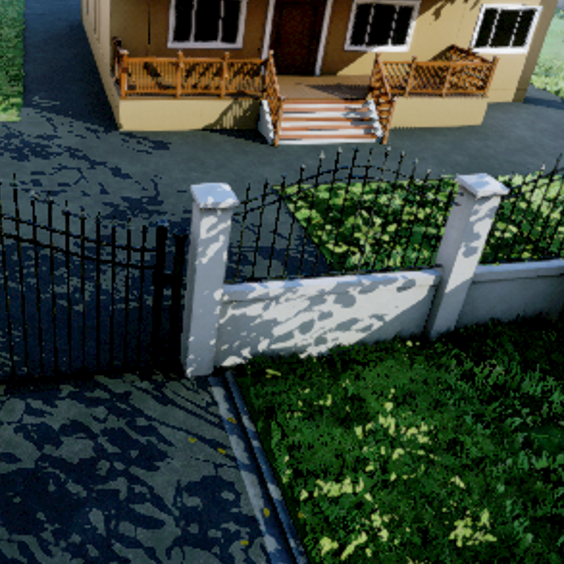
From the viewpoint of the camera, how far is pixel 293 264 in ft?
34.0

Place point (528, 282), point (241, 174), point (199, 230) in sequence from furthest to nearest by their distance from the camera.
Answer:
point (241, 174)
point (528, 282)
point (199, 230)

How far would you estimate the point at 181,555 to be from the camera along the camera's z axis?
5933 millimetres

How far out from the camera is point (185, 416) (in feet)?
23.9

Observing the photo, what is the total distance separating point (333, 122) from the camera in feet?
50.0

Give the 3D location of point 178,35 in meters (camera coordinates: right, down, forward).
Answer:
(-2.70, -6.39, 15.09)

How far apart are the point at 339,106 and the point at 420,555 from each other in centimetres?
1147

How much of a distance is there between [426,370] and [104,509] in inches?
172

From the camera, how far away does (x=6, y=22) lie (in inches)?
835

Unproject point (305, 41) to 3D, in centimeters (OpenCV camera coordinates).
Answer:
(58, -663, 1649)

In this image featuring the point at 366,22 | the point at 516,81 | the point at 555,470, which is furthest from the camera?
the point at 516,81

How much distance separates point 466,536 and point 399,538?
65cm

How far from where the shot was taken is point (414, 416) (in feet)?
25.3

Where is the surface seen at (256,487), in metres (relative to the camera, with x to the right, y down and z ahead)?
(-0.32, 2.09, 6.71)

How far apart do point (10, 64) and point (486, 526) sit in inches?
667

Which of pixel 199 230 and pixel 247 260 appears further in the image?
pixel 247 260

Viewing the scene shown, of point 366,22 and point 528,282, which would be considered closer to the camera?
point 528,282

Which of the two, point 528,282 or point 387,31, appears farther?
point 387,31

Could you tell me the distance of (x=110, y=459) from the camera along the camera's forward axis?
6.59m

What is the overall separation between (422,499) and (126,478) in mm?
3006

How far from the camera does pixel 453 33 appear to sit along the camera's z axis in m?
17.9

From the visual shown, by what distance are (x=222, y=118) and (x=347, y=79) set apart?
4.32m

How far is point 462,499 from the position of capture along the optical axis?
22.3ft
